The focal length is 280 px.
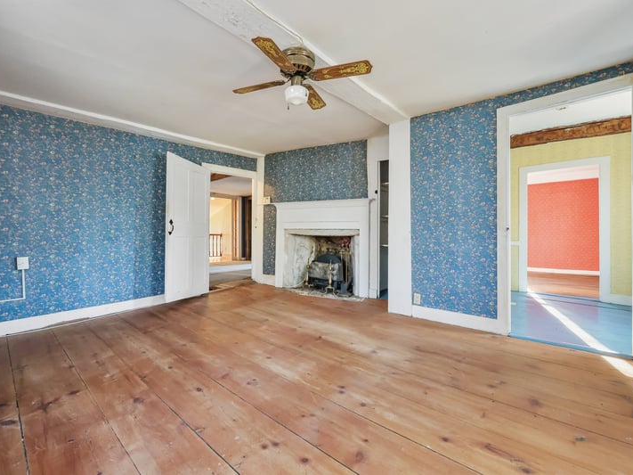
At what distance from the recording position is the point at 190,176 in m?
3.86

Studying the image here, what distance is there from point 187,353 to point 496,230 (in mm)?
3060

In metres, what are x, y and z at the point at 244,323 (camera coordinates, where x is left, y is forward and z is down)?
(0.77, 2.97, 0.92)

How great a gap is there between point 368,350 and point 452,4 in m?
2.41

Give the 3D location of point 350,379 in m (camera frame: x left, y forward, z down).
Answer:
(-0.22, 1.90, 0.95)

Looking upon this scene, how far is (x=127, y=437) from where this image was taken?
4.30ft

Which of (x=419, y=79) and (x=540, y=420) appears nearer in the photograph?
(x=540, y=420)

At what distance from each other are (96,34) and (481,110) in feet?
10.9

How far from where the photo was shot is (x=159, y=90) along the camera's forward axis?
259 cm

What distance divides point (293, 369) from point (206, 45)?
238 centimetres

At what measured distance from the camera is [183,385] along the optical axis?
1.77m

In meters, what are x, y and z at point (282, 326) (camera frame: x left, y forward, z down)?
(0.36, 2.91, 0.92)

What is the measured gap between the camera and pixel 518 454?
1.29 metres

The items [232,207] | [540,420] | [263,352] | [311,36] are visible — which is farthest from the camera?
[232,207]

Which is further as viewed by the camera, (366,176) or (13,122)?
(366,176)

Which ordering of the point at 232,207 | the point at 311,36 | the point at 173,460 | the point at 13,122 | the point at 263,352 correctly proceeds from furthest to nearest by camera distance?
the point at 232,207, the point at 13,122, the point at 263,352, the point at 311,36, the point at 173,460

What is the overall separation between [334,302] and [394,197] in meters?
1.64

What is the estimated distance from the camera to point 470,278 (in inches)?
120

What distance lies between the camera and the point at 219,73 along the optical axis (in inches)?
91.8

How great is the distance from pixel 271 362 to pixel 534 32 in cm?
290

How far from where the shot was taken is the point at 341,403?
1630 mm

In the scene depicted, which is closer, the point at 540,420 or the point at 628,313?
the point at 540,420

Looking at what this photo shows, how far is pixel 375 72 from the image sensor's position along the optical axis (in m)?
2.39
